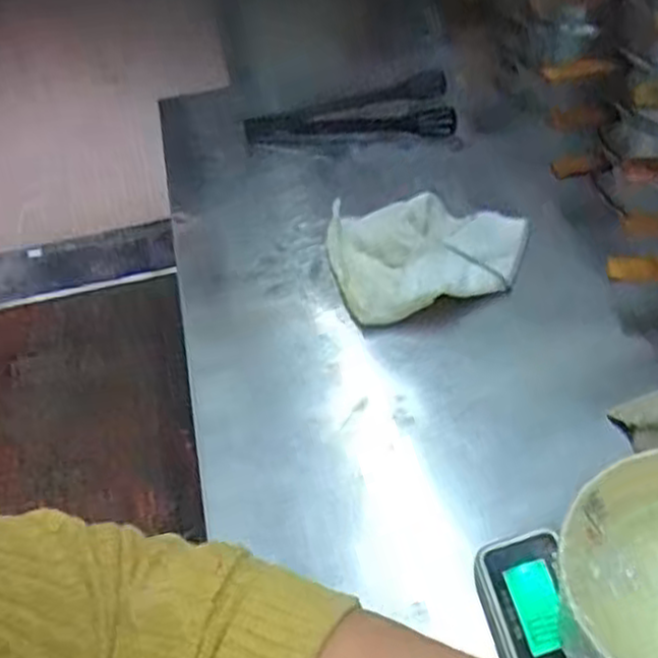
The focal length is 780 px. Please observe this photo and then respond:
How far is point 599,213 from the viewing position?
2.801 feet

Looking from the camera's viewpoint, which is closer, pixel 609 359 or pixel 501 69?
pixel 609 359

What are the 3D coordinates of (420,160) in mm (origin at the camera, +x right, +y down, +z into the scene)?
(121, -221, 1032)

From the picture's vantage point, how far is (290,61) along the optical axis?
945 mm

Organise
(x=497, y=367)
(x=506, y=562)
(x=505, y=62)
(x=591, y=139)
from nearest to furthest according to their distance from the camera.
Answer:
(x=506, y=562) < (x=497, y=367) < (x=591, y=139) < (x=505, y=62)

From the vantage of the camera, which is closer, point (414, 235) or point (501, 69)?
point (414, 235)

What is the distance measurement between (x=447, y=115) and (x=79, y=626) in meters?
0.869

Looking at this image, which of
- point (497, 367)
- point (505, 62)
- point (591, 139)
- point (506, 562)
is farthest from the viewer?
point (505, 62)

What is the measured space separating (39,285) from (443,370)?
169.4 centimetres

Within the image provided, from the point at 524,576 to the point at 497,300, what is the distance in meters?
0.315

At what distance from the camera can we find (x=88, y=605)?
0.269m

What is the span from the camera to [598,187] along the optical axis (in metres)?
0.853

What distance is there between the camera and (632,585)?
49.1 centimetres

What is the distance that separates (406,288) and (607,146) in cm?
27.4

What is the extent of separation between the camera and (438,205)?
896 millimetres

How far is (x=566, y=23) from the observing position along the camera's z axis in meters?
0.942

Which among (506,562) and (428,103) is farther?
(428,103)

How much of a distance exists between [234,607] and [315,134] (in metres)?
0.795

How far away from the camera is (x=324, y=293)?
838mm

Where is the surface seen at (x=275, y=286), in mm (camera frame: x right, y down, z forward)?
(-58, -46, 862)

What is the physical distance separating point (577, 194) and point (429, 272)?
0.693 ft

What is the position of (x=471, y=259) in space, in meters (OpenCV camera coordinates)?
(0.151, -0.073, 0.822)

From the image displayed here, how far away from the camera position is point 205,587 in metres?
0.285
